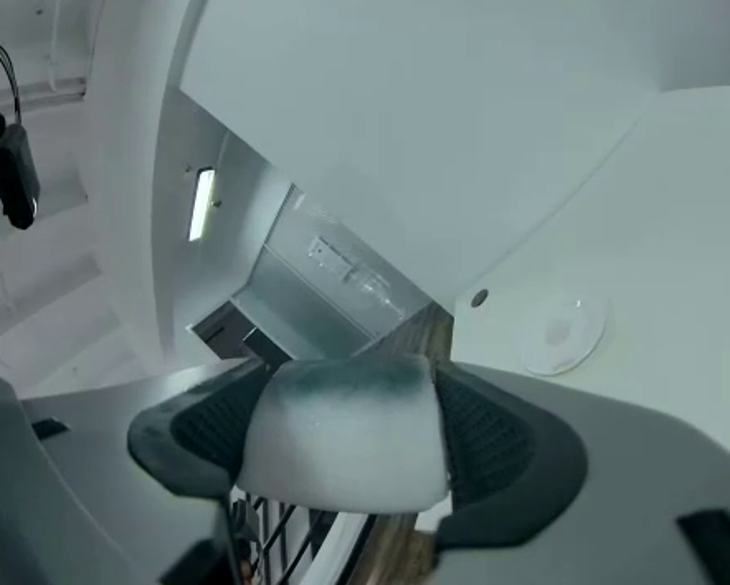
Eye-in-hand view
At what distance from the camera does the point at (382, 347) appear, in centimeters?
389.5
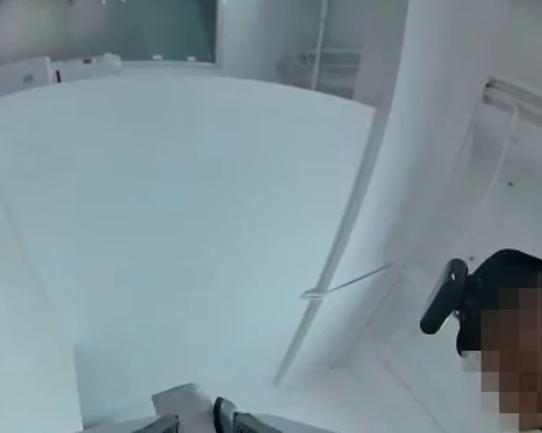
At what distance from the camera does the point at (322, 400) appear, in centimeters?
225.5
